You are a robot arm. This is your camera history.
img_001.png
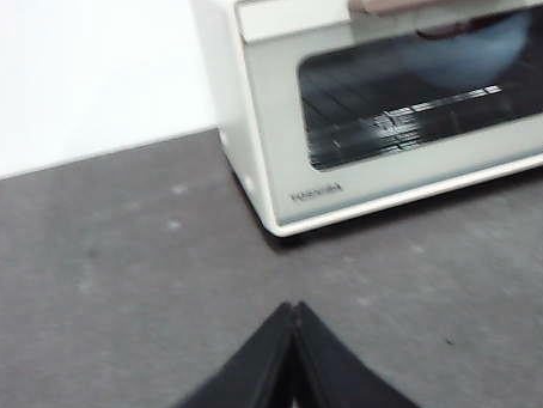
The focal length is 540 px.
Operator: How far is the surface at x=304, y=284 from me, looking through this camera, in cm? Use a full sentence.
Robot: Seen from the camera, the surface at x=304, y=284 lies at a depth of 40.4 centimetres.
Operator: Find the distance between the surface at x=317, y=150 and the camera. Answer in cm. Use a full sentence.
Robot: The surface at x=317, y=150 has a depth from the camera of 40.4 centimetres.
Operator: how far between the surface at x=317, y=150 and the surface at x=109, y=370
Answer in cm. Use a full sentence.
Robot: The surface at x=109, y=370 lies at a distance from the surface at x=317, y=150 of about 20.9 centimetres.
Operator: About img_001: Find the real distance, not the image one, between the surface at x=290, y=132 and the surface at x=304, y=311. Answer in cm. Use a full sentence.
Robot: Measured point to point, the surface at x=290, y=132 and the surface at x=304, y=311 are 27.7 centimetres apart.
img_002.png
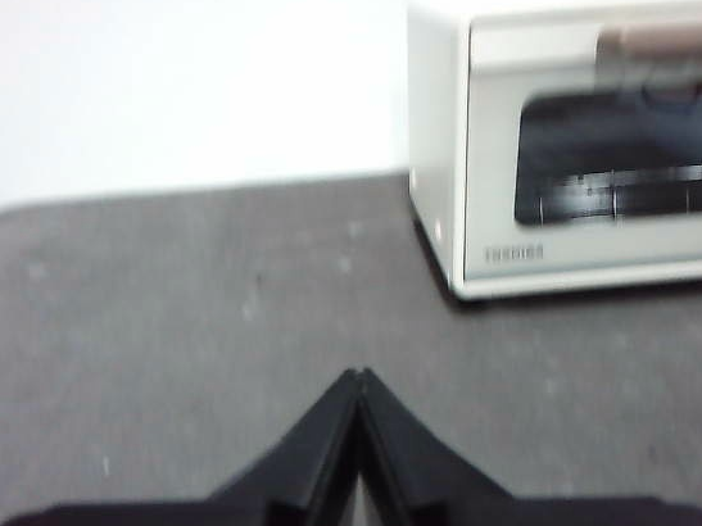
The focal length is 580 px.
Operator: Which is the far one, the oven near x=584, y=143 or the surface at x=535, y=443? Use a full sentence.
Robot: Between the oven near x=584, y=143 and the surface at x=535, y=443, the greater distance from the camera belongs to the oven near x=584, y=143.
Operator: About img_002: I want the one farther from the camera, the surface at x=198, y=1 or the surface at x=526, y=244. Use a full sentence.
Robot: Depth comparison of the surface at x=198, y=1 and the surface at x=526, y=244: the farther is the surface at x=198, y=1.
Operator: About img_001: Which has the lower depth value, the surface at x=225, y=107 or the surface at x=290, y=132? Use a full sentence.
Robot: Between the surface at x=225, y=107 and the surface at x=290, y=132, the one closer to the camera is the surface at x=290, y=132.
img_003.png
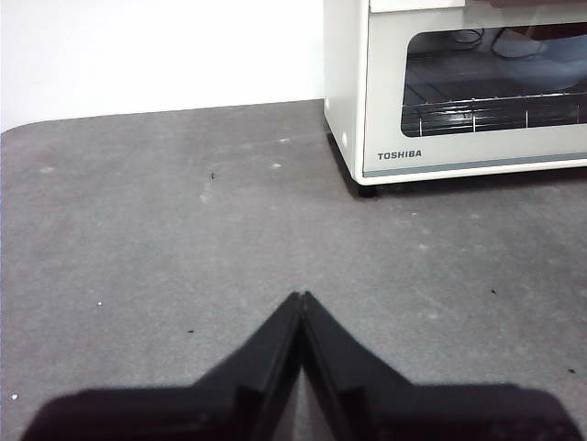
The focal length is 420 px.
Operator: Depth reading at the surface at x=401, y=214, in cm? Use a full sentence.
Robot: The camera is separated from the surface at x=401, y=214 by 39.7 centimetres.
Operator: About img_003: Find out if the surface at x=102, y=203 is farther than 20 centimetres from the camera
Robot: yes
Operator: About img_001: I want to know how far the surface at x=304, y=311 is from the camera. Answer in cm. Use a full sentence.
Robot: The surface at x=304, y=311 sits 12.5 centimetres from the camera.
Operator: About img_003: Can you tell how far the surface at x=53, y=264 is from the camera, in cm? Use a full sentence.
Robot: The surface at x=53, y=264 sits 35.3 centimetres from the camera.
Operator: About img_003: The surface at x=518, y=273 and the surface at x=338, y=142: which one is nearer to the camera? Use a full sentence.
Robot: Checking the surface at x=518, y=273 against the surface at x=338, y=142, the one with less depth is the surface at x=518, y=273.
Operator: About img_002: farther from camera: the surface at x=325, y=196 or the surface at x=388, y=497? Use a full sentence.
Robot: Checking the surface at x=325, y=196 against the surface at x=388, y=497, the farther from the camera turns out to be the surface at x=325, y=196.
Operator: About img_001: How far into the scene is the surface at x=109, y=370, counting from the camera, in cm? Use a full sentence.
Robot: The camera sees the surface at x=109, y=370 at a depth of 35.7 centimetres.
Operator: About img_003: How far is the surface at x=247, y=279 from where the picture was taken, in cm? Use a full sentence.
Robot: The depth at the surface at x=247, y=279 is 32.6 centimetres.
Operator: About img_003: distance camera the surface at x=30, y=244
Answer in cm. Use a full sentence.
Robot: Measured from the camera, the surface at x=30, y=244 is 37.9 centimetres away.
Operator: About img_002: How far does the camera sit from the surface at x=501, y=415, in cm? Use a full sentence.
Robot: The camera is separated from the surface at x=501, y=415 by 33.3 centimetres.
